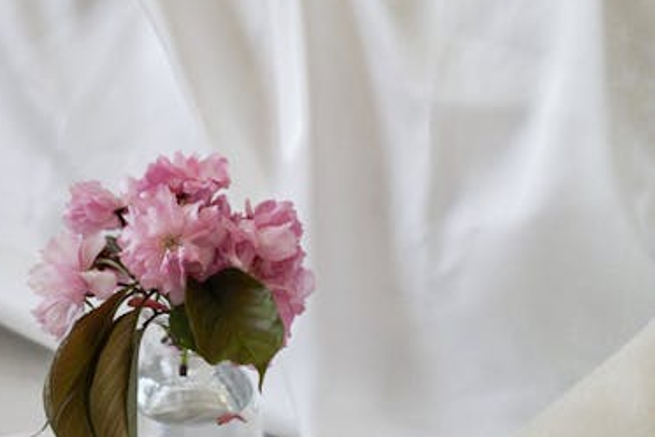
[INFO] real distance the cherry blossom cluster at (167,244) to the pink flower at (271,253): 0.05 metres.
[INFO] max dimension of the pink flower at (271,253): 0.05 metres.
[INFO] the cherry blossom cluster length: 0.12 metres.
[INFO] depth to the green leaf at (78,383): 1.29 metres.
